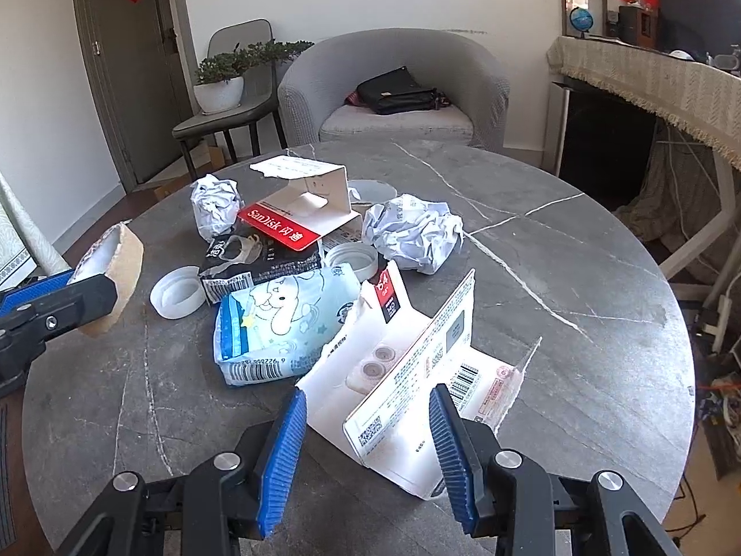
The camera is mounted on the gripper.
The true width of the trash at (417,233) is 5.5 cm.
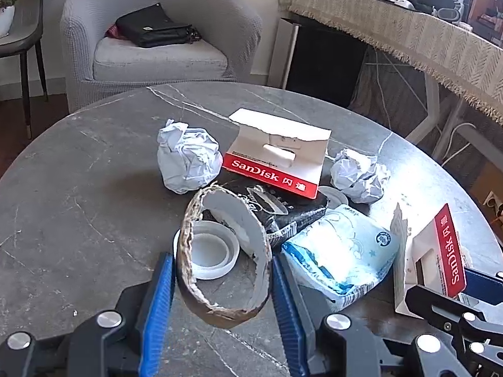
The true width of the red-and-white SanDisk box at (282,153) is 5.1 cm.
